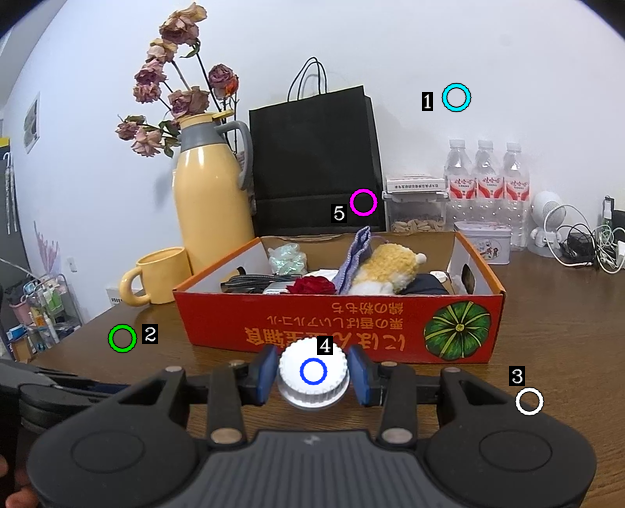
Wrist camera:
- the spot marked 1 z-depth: 458 mm
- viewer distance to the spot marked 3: 169 mm
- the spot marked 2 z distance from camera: 349 mm
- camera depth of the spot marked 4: 130 mm
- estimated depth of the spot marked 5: 507 mm
